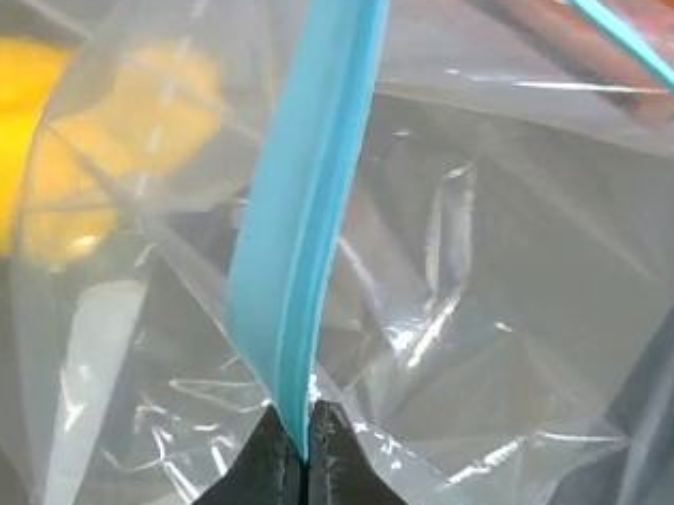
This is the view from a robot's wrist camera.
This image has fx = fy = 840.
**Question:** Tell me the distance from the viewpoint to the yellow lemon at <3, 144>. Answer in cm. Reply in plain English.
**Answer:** From where the picture was taken, the yellow lemon at <3, 144> is about 22.9 cm away.

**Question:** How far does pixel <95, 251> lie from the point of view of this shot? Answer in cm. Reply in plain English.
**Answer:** The camera is separated from pixel <95, 251> by 25.1 cm.

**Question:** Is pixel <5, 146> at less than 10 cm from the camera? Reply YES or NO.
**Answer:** NO

